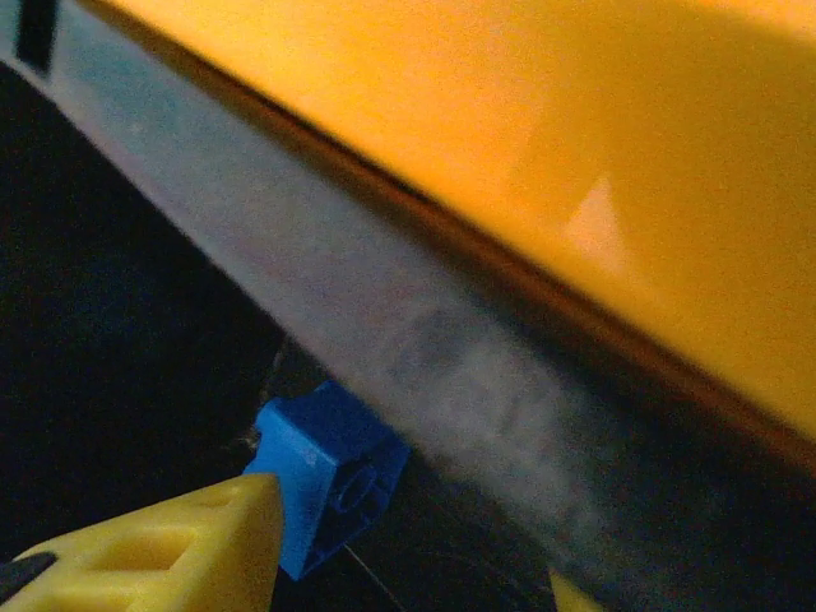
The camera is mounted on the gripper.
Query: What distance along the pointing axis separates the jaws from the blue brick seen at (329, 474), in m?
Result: 0.008 m.
